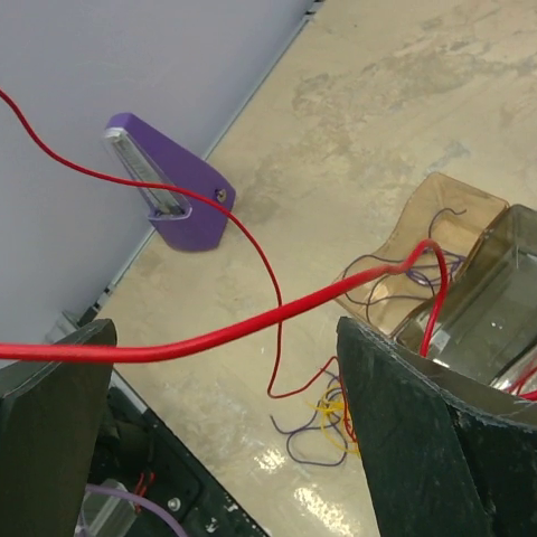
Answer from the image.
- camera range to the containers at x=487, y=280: 42 cm.
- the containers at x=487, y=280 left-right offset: Right: 25 cm.
